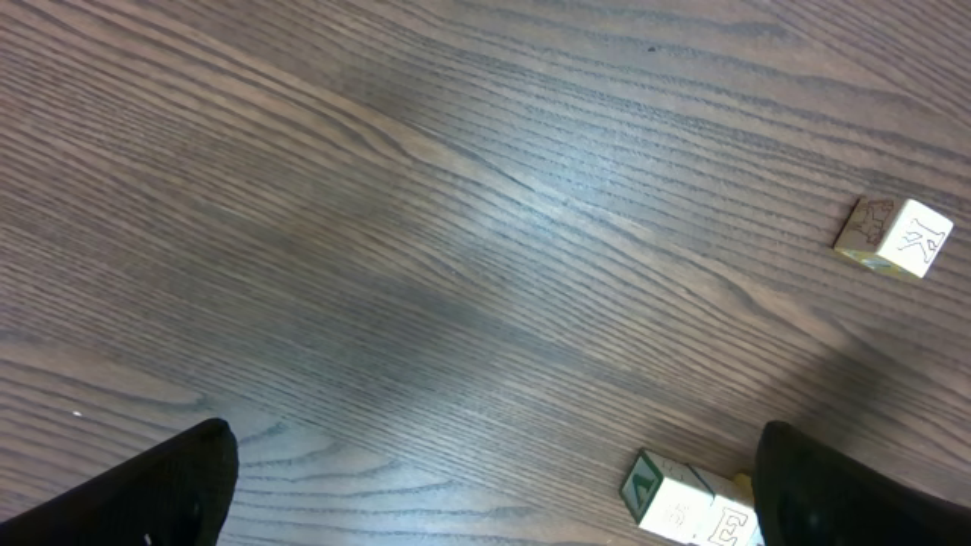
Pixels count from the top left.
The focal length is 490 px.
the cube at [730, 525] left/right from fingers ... 12.6 cm right
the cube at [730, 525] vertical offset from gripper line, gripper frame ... 15.5 cm down
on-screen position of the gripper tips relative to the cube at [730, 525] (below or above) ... above
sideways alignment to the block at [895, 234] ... 19.8 cm right
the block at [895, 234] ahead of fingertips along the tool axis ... 15.0 cm
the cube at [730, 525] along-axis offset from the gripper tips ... 9.9 cm
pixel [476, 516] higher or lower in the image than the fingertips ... lower
